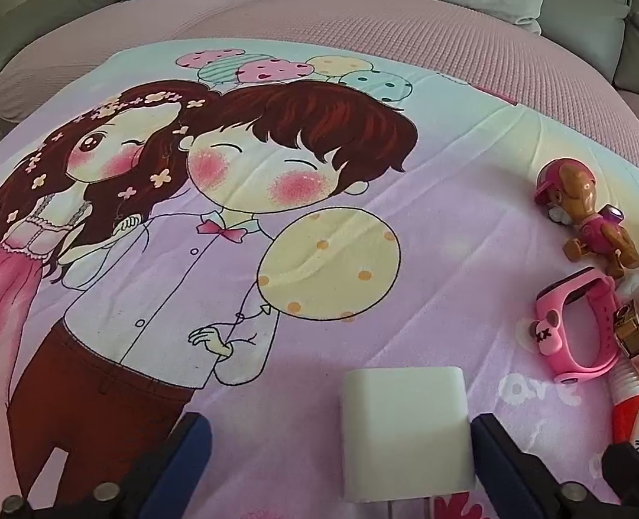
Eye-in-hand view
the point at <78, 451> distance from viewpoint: 10 cm
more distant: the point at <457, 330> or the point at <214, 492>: The point at <457, 330>
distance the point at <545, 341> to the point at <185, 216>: 18 cm
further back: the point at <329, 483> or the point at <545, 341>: The point at <545, 341>
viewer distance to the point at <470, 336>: 14 cm
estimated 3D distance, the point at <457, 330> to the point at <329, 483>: 8 cm
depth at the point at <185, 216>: 18 cm
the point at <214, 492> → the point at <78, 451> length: 6 cm
